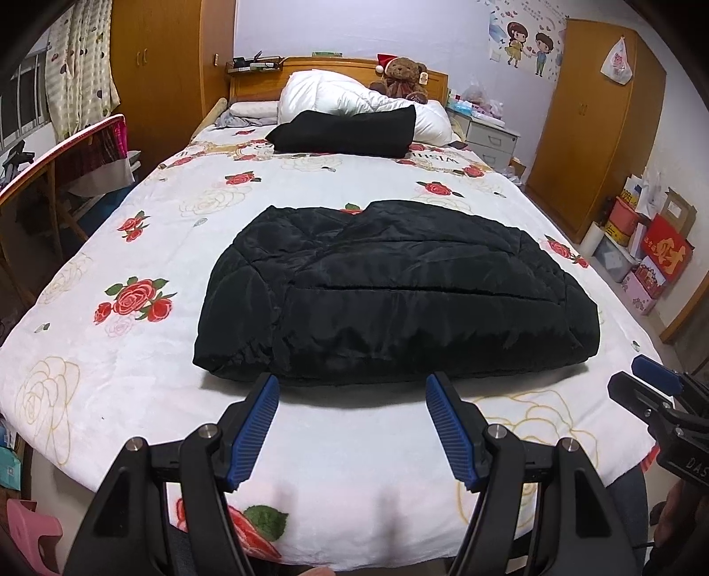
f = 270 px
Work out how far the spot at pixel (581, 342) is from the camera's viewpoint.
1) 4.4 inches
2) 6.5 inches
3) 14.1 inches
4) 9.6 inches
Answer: 4)
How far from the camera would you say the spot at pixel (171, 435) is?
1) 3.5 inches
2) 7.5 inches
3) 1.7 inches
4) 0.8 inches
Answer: 2)
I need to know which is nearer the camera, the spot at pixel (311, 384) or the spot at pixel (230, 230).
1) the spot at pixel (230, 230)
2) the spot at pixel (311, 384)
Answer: 2)
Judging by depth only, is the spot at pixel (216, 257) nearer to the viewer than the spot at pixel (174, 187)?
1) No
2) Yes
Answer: 2)
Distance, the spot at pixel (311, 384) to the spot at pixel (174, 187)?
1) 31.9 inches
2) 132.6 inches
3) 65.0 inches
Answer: 1)
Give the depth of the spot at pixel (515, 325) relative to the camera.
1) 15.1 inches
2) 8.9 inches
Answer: 2)
